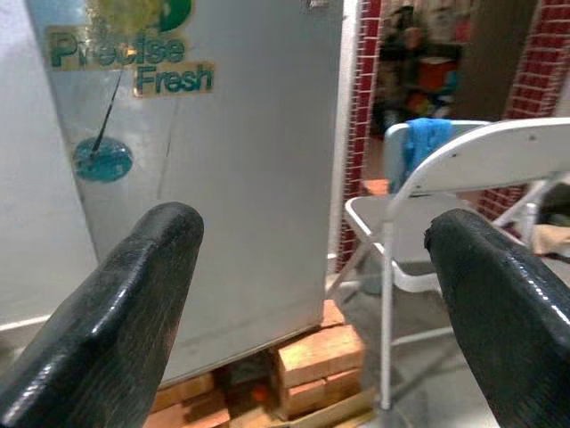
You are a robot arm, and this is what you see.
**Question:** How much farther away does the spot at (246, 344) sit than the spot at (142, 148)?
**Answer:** 0.262m.

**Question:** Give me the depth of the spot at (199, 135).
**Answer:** 0.499m.

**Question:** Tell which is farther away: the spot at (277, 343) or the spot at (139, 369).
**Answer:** The spot at (277, 343).

